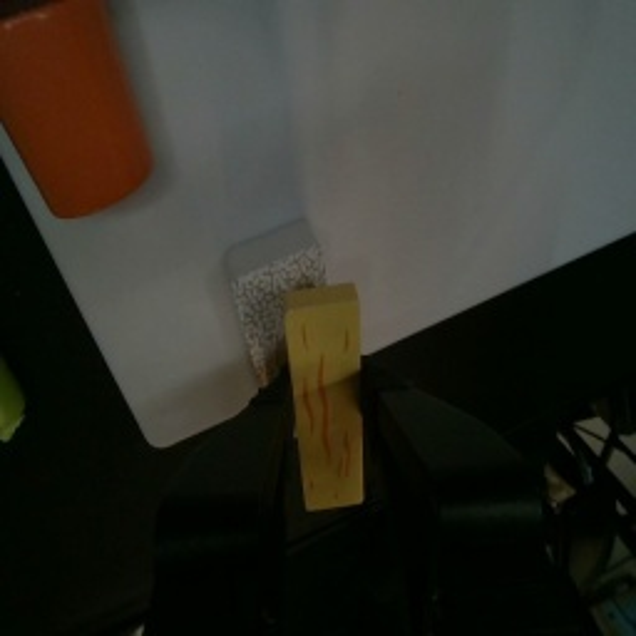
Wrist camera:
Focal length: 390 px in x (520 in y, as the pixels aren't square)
[request] How far apart, point to point, are the white board at x=421, y=175 and point x=142, y=463 in centimeters?
[reply] 17.2 cm
[request] How far apart, point to point, are point x=517, y=503 and point x=296, y=190 in centimeters?
[reply] 11.6 cm
[request] How far apart, point to point, are point x=570, y=155 and point x=195, y=398 in centimeters?
[reply] 19.6 cm
[request] How far apart, point to point, are point x=3, y=229 and point x=259, y=152 in centimeters?
[reply] 9.6 cm
[request] Would point x=195, y=398 be more than 30 cm from the camera in this shot? Yes or no?
[reply] no
[request] Checking: how far is the white board at x=421, y=175 from my camera right now in centimeters?
[reply] 16.5 cm
